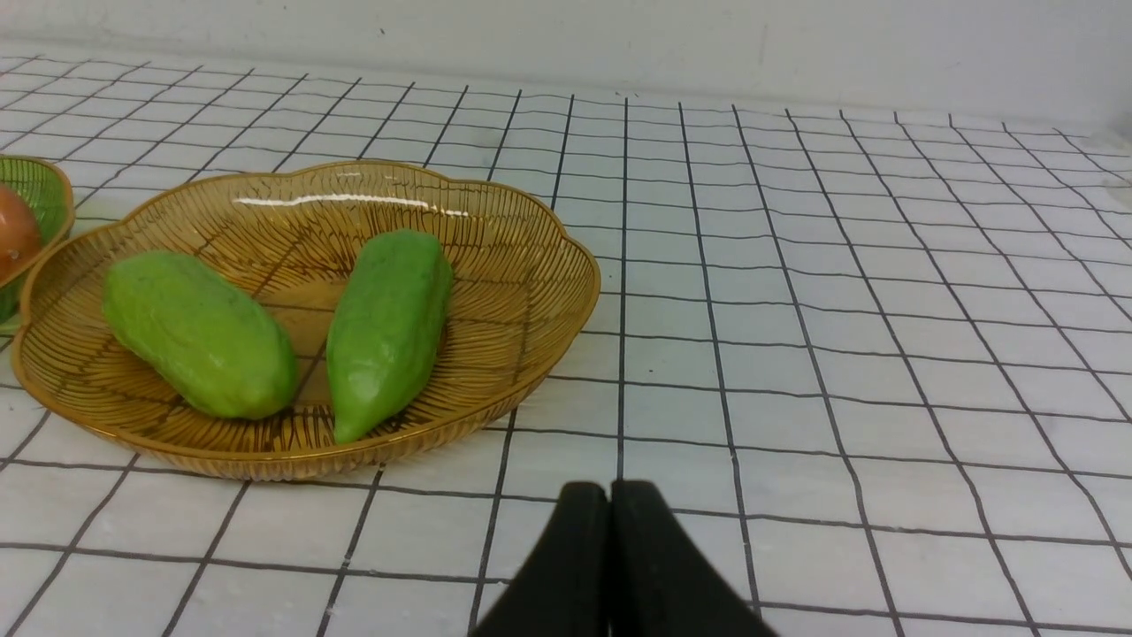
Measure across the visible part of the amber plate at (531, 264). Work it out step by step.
True size ≈ 24.5 cm
Edges: (13, 357), (600, 290)
Size in pixels = √((600 - 13)² + (357 - 290)²) = 591 px
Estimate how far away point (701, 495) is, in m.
0.33
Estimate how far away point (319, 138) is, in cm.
61.2
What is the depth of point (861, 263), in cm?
50.6
